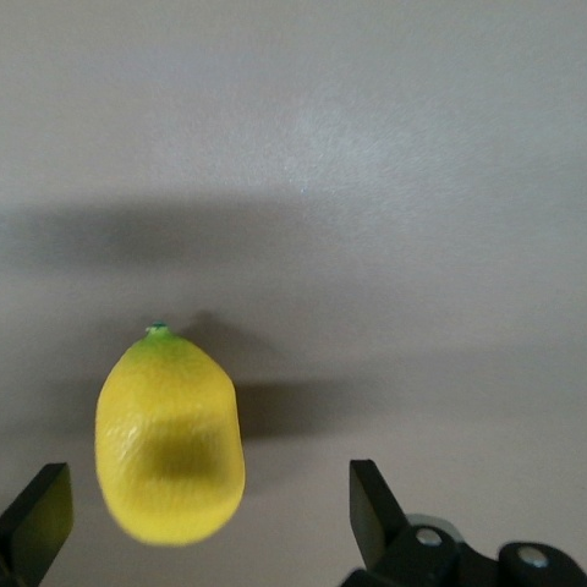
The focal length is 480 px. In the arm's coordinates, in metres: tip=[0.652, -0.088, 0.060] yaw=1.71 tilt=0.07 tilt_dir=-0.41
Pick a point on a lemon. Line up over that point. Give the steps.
Lemon: pixel (170, 440)
Where the gripper would land: (216, 438)
Gap right in the image ≈ -0.017 m
Gap up in the image ≈ 0.002 m
Image right, in the arm's axes = (cos(yaw), sin(yaw)) = (cos(1.71), sin(1.71)) = (-0.139, 0.990)
Image up, in the arm's axes = (-sin(yaw), cos(yaw)) = (-0.990, -0.139)
Move = gap right * image right + gap up * image up = -0.017 * (-0.139, 0.990) + 0.002 * (-0.990, -0.139) = (0.000, -0.017) m
Goal = tip + move = (0.652, -0.088) + (0.000, -0.017) = (0.652, -0.105) m
Distance to move = sqrt(0.000^2 + (-0.017)^2) = 0.017 m
Lined up already (within 0.02 m)? 0.017 < 0.02, so yes
